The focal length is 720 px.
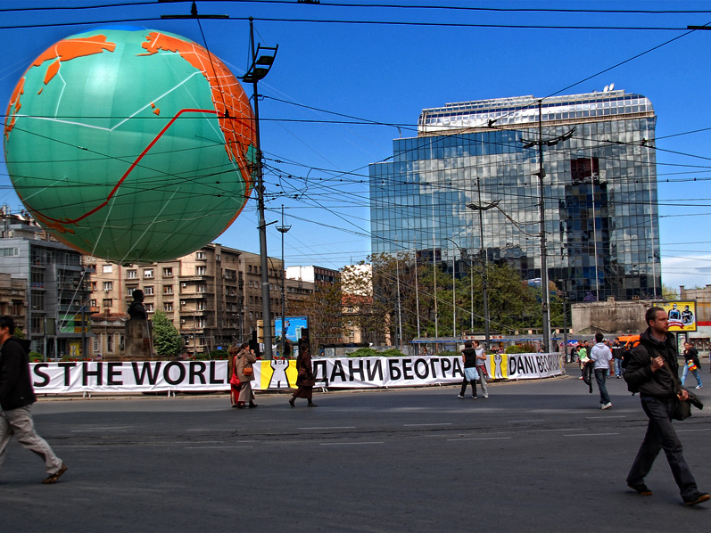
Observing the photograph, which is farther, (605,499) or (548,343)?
(548,343)

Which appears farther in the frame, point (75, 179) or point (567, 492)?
point (75, 179)

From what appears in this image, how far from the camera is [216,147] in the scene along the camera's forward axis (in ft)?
68.3

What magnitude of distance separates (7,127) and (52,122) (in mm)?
1940

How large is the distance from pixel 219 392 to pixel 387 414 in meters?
9.87

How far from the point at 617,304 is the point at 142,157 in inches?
2586

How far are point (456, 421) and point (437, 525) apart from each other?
889 cm

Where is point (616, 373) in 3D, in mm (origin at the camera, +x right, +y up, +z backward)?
(12284, -5052, -33778)

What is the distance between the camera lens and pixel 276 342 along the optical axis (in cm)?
6427

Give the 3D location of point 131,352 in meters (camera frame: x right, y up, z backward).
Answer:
(-7.64, -2.94, -24.71)

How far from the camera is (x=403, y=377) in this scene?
27138 mm

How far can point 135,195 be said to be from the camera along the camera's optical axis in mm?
19862

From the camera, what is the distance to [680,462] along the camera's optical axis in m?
6.22

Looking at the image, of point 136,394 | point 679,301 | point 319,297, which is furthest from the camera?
point 319,297

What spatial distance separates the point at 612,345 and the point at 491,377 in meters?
11.1

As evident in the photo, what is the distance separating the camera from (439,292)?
71978 mm

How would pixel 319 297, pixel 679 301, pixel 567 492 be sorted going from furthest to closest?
pixel 319 297 → pixel 679 301 → pixel 567 492

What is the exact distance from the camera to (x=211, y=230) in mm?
22705

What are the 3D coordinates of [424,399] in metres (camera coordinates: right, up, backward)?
(1.99, -3.86, -20.84)

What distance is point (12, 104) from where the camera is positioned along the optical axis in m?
20.3

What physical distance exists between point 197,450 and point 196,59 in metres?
13.6

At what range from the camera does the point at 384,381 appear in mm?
26693
